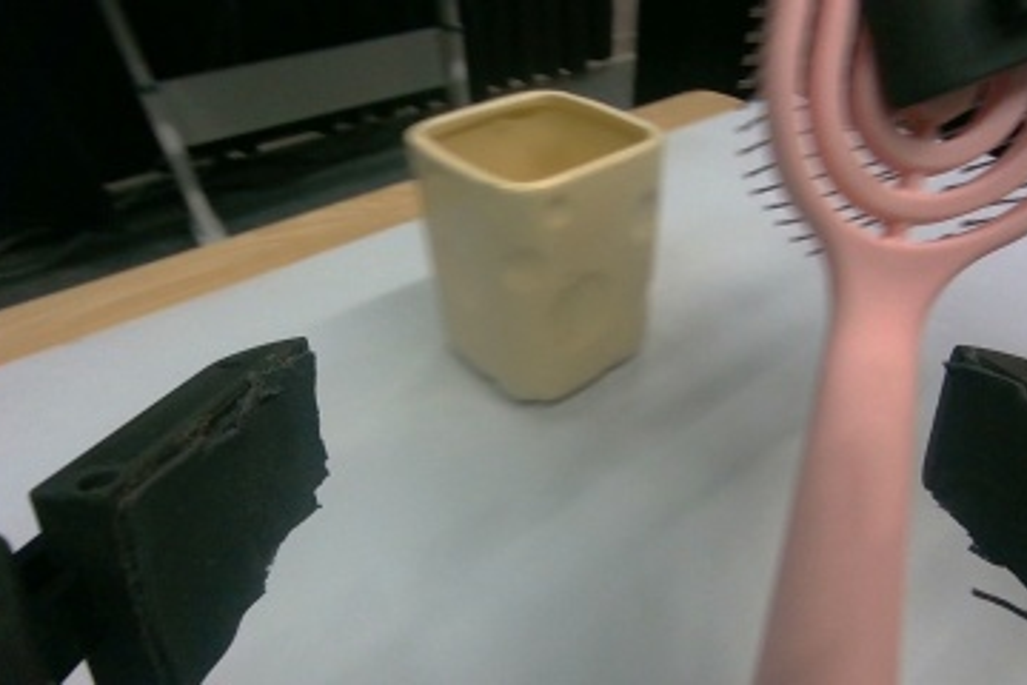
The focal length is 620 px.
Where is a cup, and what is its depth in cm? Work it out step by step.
Position in the image: (537, 164)
Opposite edges: (524, 95), (583, 386)
Size in pixels = √((583 − 524)² + (386 − 95)²) = 297 px
Physical size ≈ 13.4 cm
Depth = focal length × physical size ÷ size in pixels = 620 × 13.4 ÷ 297 = 28.0 cm
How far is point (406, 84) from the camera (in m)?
1.653
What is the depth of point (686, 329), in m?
0.326
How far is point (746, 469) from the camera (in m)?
0.256
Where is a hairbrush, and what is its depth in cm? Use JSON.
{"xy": [891, 181], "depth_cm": 13.1}
